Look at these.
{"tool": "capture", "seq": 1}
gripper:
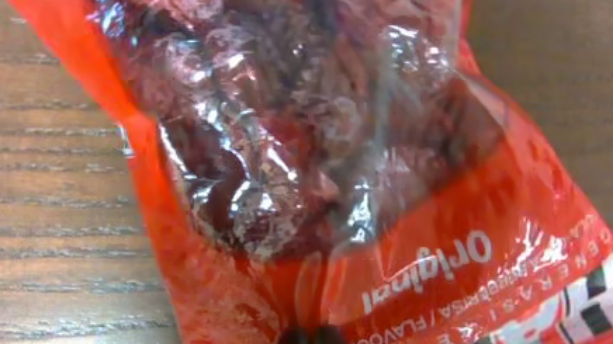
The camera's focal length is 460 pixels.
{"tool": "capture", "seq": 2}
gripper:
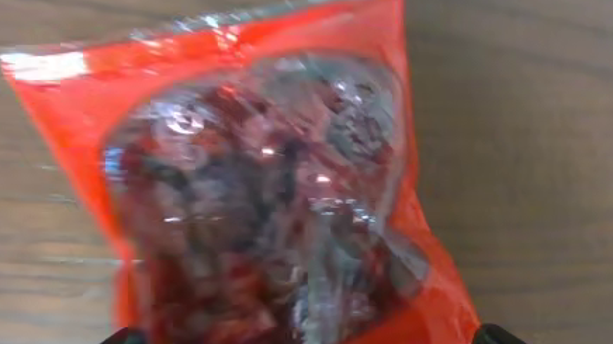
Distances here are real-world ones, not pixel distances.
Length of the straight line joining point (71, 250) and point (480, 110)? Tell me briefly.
Point (71, 250) and point (480, 110) are 141 mm apart.
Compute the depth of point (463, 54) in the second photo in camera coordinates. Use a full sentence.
Point (463, 54) in the second photo has a depth from the camera of 166 mm.
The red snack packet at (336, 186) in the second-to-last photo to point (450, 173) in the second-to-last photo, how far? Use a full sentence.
The actual distance between the red snack packet at (336, 186) in the second-to-last photo and point (450, 173) in the second-to-last photo is close to 29 mm.
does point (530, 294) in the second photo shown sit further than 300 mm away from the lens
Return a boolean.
false
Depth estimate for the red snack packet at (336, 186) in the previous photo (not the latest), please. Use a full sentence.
The camera is separated from the red snack packet at (336, 186) in the previous photo (not the latest) by 112 mm.
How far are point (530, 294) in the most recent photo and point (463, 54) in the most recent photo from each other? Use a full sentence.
distance from point (530, 294) in the most recent photo to point (463, 54) in the most recent photo is roughly 87 mm
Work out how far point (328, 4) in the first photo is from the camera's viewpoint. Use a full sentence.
The distance between the camera and point (328, 4) in the first photo comes out to 117 mm.
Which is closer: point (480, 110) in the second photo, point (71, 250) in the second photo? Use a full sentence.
In the depth comparison of point (480, 110) in the second photo and point (71, 250) in the second photo, the closer one is point (71, 250) in the second photo.
